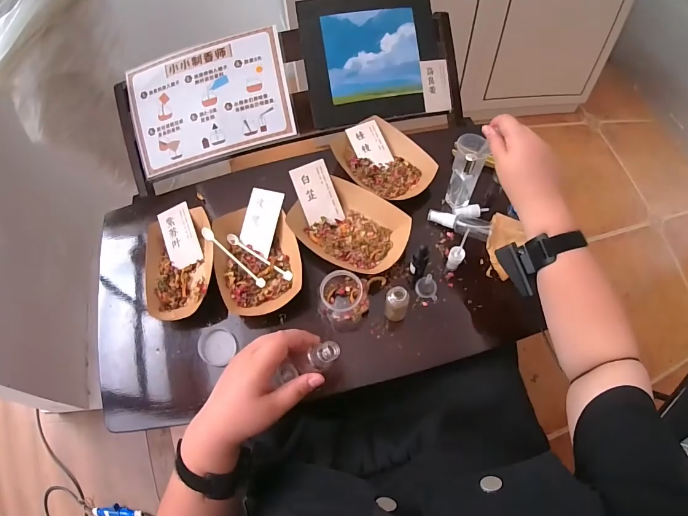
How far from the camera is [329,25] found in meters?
0.586

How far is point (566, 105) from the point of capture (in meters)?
1.478

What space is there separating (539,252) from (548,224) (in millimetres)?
34

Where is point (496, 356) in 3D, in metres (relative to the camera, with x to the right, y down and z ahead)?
(0.217, 0.143, 0.499)

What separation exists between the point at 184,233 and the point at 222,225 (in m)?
0.067

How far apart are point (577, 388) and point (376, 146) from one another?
1.586 ft

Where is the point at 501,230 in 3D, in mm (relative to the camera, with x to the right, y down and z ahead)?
(243, -44, 546)

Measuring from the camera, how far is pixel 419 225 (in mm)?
580

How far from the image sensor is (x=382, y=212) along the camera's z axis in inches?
22.34

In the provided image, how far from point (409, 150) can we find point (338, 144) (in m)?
0.120

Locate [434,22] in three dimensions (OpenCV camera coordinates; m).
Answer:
(0.159, -0.449, 0.601)

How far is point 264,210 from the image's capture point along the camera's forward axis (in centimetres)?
55.9

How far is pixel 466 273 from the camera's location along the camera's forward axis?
53.0 cm

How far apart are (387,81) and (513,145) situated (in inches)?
13.27

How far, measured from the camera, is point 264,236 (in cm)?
55.6

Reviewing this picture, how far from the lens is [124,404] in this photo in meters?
0.470

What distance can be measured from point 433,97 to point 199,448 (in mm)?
670

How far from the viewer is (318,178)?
570 mm
